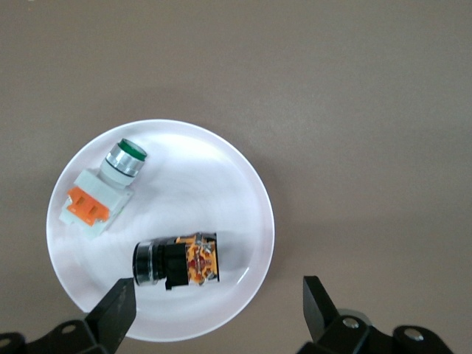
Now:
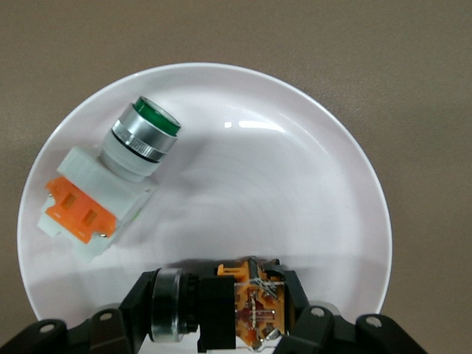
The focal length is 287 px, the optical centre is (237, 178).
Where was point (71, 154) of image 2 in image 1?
[82, 173]
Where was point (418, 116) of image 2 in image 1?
[291, 144]
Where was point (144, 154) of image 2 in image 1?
[125, 172]
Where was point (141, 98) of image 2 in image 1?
[123, 139]
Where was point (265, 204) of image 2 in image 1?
[202, 201]
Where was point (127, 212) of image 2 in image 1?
[116, 206]
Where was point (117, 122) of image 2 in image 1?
[109, 153]
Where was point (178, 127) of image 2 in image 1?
[145, 156]
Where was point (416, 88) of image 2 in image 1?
[288, 128]
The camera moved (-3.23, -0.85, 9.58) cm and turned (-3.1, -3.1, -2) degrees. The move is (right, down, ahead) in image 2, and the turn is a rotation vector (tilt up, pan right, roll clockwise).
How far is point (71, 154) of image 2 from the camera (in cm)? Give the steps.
Match in image 1: (82, 173)
Lens distortion: small
Without the rotation = (82, 173) rotated by (3.1, 3.1, 2) degrees = (102, 153)
Parallax in x = 102 - 71 = 31 px
Pixels from centre = 102 - 237 = -135 px
Depth = (focal length * move right - pixels from centre * move ahead) / parallax = (287 * (-3.23) - (-135) * 9.58) / 31 = (-927.01 - (-1293.3)) / 31 = 366.29 / 31 = 11.8 cm
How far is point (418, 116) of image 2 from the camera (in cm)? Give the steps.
Match in image 1: (291, 144)
Lens distortion: small
Without the rotation = (291, 144) rotated by (3.1, 3.1, 2) degrees = (309, 130)
Parallax in x = 309 - 418 = -109 px
Pixels from centre = 309 - 237 = 72 px
Depth = (focal length * move right - pixels from centre * move ahead) / parallax = (287 * (-3.23) - 72 * 9.58) / (-109) = (-927.01 - 689.76) / (-109) = -1616.77 / (-109) = 14.8 cm
